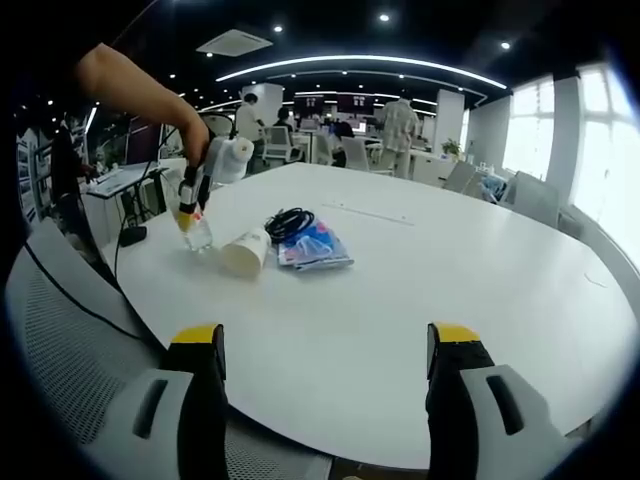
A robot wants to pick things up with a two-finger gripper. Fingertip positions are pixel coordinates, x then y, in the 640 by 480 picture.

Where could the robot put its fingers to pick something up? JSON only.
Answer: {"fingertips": [[219, 256], [266, 259]]}

